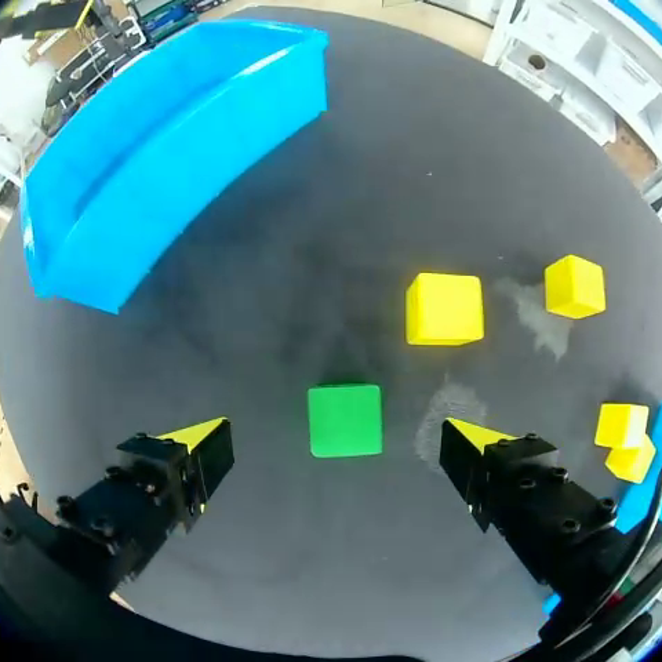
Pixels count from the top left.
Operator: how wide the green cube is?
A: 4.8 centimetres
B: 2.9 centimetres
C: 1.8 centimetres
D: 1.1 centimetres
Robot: B
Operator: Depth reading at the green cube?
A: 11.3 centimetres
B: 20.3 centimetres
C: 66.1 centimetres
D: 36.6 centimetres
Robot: A
